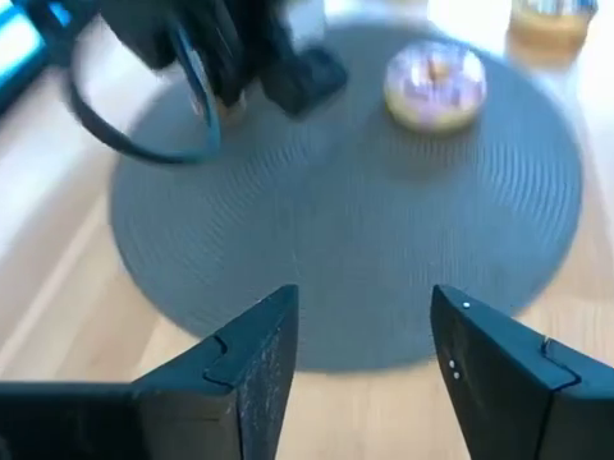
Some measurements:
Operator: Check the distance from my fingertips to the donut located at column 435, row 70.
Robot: about 29 cm
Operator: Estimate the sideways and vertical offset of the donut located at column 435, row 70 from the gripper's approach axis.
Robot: 8 cm right, 7 cm up
